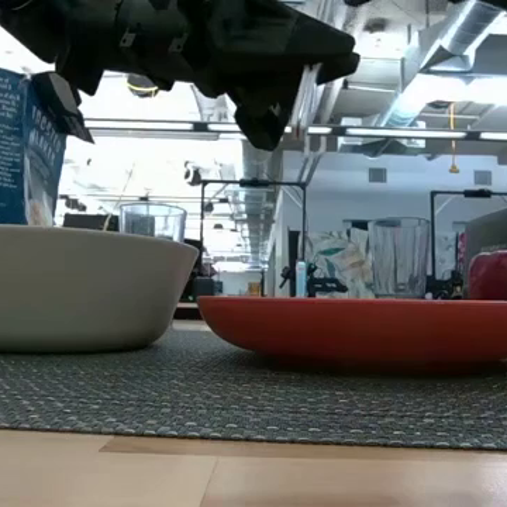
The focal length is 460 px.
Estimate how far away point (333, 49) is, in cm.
25.8
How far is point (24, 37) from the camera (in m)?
0.340
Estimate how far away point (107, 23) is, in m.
0.306
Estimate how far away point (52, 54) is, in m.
0.362
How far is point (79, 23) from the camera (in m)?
0.318
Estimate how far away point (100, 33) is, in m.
0.312
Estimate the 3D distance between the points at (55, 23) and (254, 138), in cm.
16.7
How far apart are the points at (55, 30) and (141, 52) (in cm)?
9.1
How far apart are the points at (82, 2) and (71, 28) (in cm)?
2.0
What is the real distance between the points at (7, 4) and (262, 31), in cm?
18.9
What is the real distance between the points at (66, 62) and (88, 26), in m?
0.032
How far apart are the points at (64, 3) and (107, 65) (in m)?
0.057
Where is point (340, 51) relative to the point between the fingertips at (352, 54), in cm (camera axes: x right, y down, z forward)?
-0.8, 0.2, -0.7
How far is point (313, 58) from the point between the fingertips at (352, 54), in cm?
2.3
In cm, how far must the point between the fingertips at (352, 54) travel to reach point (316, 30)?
2.5
